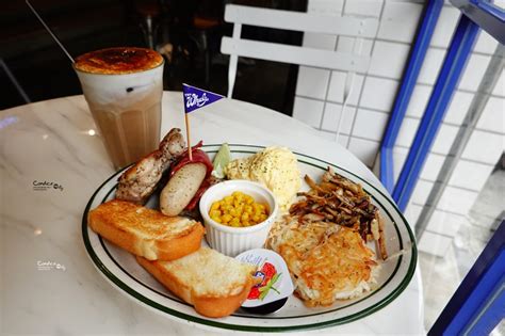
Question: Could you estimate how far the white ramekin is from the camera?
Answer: approximately 403 mm

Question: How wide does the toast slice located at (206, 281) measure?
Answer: approximately 53 mm

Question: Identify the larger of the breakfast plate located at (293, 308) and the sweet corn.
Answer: the breakfast plate

